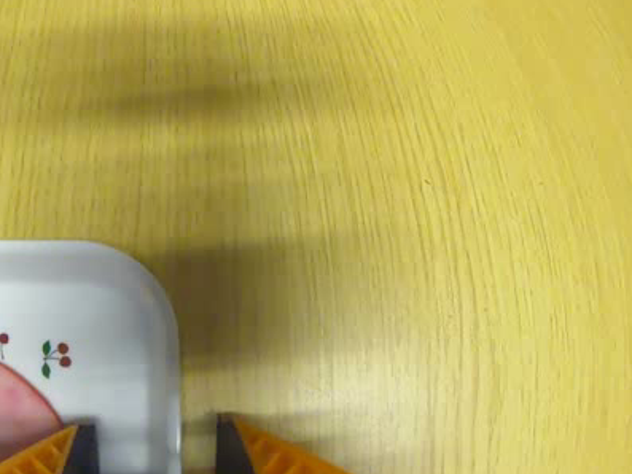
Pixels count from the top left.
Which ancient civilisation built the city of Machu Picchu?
Machu Picchu was built by the Inca civilisation.
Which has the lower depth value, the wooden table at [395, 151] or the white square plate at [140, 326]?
white square plate
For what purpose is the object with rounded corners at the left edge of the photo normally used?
Holding or serving food
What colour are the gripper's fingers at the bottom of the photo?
The gripper's fingers are orange with black parts.
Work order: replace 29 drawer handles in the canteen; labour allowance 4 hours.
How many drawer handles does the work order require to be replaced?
29 drawer handles
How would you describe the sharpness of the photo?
The photo is somewhat soft and lacks fine detail.
